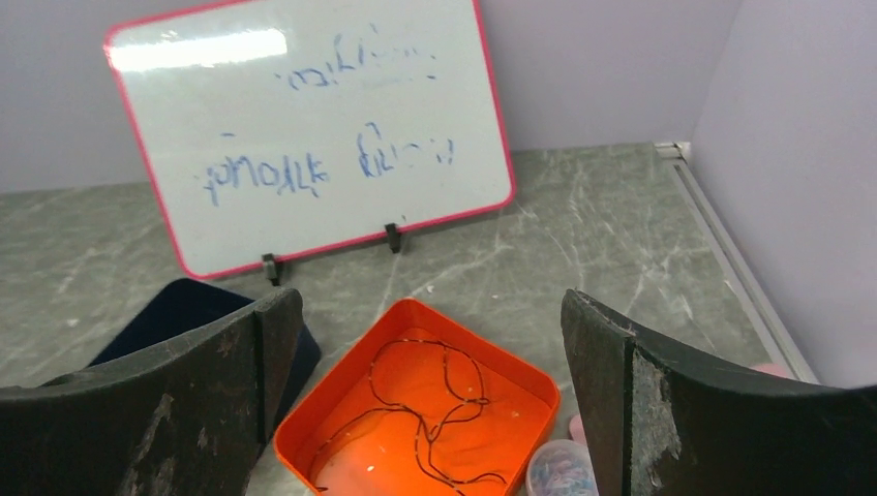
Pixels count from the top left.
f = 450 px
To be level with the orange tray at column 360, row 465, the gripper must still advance 0.025 m.
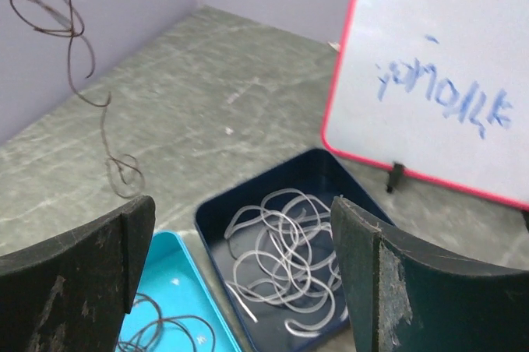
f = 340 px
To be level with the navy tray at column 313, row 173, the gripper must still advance 0.204 m.
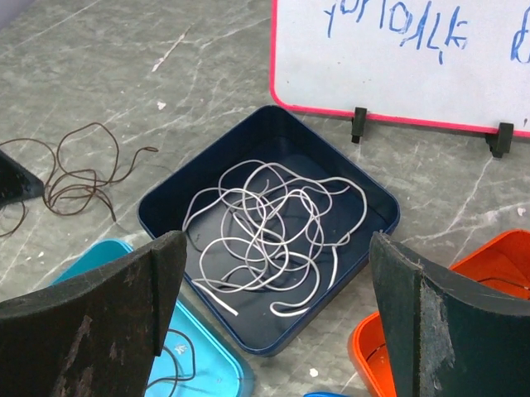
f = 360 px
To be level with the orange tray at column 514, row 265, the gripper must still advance 0.089 m.
